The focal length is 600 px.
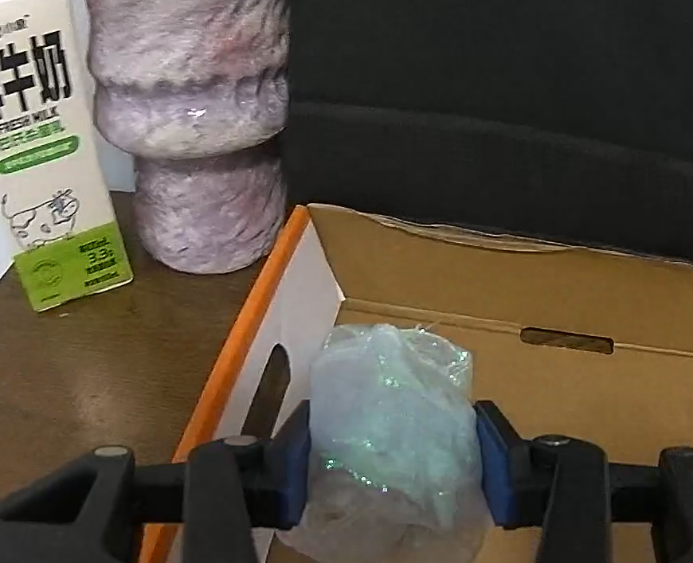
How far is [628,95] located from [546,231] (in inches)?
3.52

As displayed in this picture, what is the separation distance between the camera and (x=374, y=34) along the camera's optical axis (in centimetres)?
26.8

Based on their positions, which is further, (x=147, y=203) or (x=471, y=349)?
(x=147, y=203)

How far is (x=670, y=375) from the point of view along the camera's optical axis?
318mm

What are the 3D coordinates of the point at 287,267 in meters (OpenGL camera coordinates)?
(-0.029, 0.007, -0.290)

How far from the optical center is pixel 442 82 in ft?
0.906

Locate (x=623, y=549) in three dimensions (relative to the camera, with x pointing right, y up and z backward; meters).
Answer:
(0.128, -0.128, -0.238)

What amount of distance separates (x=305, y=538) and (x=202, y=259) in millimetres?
271

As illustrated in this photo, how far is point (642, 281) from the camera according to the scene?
303 mm

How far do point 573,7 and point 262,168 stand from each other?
20.5 cm

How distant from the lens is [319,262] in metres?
0.329

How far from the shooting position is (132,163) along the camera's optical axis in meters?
0.386

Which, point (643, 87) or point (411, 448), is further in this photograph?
point (643, 87)

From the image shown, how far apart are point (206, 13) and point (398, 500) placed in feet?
0.800

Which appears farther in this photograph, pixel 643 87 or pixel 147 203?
pixel 147 203

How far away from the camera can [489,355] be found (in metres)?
0.333

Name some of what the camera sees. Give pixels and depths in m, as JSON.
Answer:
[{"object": "brown wooden table", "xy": [28, 375], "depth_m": 0.315}, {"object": "milk carton", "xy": [24, 112], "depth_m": 0.278}, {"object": "open cardboard box", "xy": [569, 367], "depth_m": 0.326}, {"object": "crumpled iridescent plastic bag", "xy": [390, 439], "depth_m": 0.123}, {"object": "mottled purple vase", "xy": [191, 72], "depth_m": 0.281}, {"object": "black paper bag", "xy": [561, 17], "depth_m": 0.243}]

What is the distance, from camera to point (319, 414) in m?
0.129
